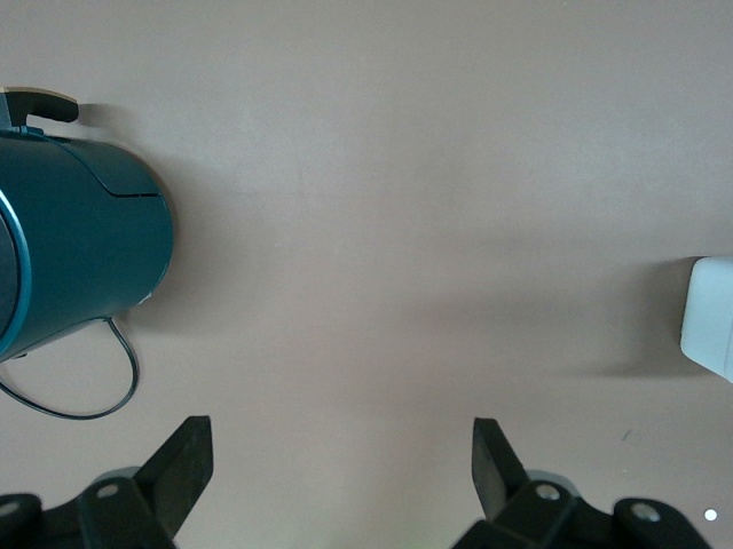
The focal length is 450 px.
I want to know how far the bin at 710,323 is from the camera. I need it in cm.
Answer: ~54.5 cm
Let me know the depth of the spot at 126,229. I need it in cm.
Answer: ~48.5 cm
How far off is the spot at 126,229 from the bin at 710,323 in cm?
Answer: ~70.1 cm
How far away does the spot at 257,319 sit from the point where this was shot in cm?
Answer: ~62.0 cm
